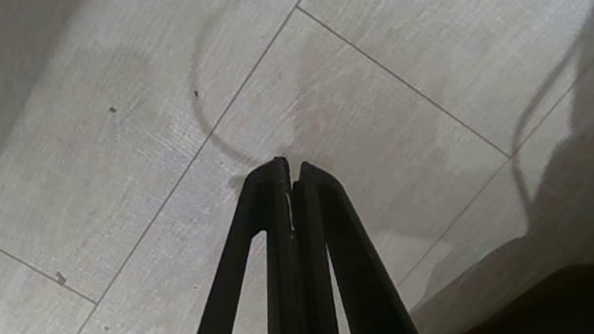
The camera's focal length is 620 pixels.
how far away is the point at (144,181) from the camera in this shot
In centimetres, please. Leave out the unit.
46.9

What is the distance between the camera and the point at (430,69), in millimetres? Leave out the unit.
457

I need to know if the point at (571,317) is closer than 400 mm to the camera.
no

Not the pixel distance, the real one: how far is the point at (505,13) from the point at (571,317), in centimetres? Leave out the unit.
23.7

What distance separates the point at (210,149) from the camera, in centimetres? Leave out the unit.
46.5

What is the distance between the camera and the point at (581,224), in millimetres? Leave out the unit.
506

